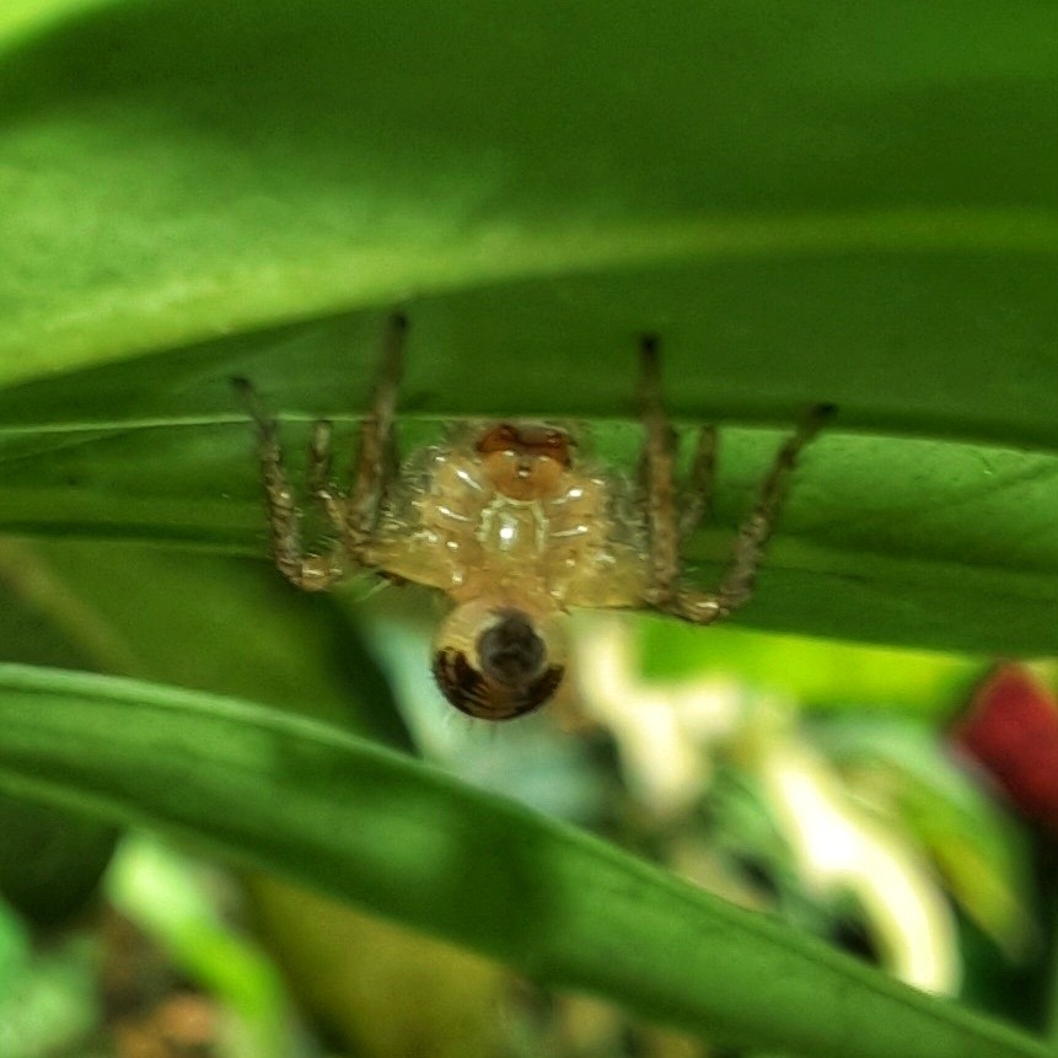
The distance of the surface at x=417, y=139 from the spider at x=513, y=530 is about 1.8 cm.
In the real scene, the surface at x=744, y=28 and the surface at x=836, y=457 are separated by 1.1 cm, point to point.
The scene depth at the surface at x=417, y=139 is 3.5 cm.
The z-distance from the camera to the spider at x=513, y=530 is 5.2 cm.
Seen from the camera, the surface at x=111, y=380 lies at a depth of 3.8 cm.
The camera sees the surface at x=836, y=457 at a depth of 4.3 cm.
From the lens, the surface at x=744, y=28 is about 3.3 cm away.
